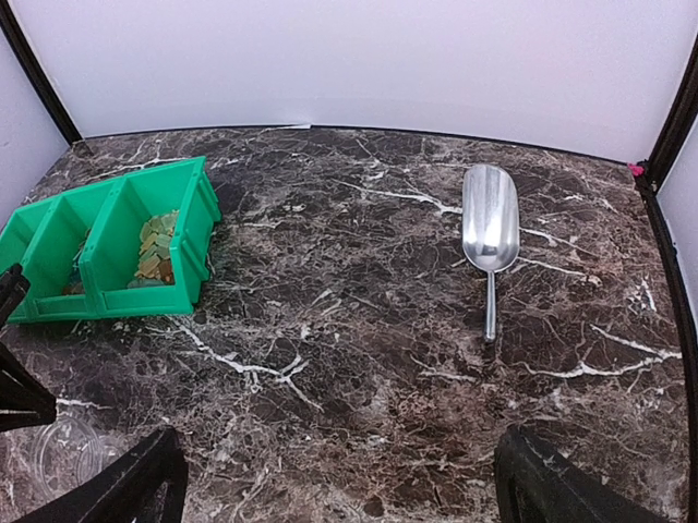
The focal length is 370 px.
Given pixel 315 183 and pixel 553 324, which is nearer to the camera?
pixel 553 324

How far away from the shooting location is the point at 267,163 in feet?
1.661

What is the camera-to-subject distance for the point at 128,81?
0.584 metres

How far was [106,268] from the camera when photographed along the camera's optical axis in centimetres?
35.8

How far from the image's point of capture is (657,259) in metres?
0.329

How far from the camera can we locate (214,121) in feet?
2.049

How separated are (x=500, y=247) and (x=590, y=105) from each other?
0.300 meters

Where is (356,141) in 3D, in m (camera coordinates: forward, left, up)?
(0.511, -0.024, 0.172)

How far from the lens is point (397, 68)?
0.465m

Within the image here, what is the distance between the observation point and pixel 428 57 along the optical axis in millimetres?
440

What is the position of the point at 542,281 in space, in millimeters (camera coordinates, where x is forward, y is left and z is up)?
(340, -206, -20)

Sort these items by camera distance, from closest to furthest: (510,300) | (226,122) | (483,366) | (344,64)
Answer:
(483,366)
(510,300)
(344,64)
(226,122)

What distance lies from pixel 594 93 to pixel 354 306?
434 mm

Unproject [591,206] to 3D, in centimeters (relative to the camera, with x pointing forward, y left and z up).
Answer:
(38.7, -31.3, 6.9)

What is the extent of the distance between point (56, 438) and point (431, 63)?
0.649m

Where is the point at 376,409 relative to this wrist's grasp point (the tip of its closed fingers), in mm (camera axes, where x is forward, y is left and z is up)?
(199, -31, -70)

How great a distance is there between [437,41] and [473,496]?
0.501 meters

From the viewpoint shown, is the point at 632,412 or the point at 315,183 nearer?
the point at 632,412

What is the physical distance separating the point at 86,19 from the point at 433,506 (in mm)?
863

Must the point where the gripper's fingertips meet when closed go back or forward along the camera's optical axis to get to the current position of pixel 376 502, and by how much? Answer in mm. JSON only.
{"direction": "forward", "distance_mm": 152}

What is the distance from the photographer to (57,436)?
297 millimetres

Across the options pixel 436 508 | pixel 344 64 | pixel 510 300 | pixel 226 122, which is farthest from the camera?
pixel 226 122

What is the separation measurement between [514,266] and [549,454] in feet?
1.037

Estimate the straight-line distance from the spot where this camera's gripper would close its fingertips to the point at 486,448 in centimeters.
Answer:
22.4

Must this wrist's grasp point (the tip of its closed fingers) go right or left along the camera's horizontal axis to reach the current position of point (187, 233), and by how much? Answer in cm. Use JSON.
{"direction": "left", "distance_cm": 14.9}

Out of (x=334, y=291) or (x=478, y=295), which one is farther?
(x=334, y=291)

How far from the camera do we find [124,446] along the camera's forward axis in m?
0.290
